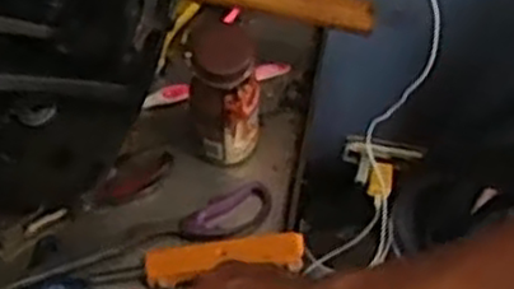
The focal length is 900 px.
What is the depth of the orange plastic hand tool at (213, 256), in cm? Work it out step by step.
Edge pixels: (143, 271), (305, 248)
Actual size across the line of sight ≈ 11.3 cm
Size in the image = √((305 - 143)² + (271 - 248)²) = 164 px
Depth = focal length · actual size / size in the image = 900 · 11.3 / 164 = 62.0 cm
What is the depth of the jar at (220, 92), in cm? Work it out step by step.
Edge pixels: (224, 21), (224, 166)
Actual size across the line of sight ≈ 10.4 cm
Size in the image = 166 - 21 = 145 px
Depth = focal length · actual size / size in the image = 900 · 10.4 / 145 = 64.6 cm
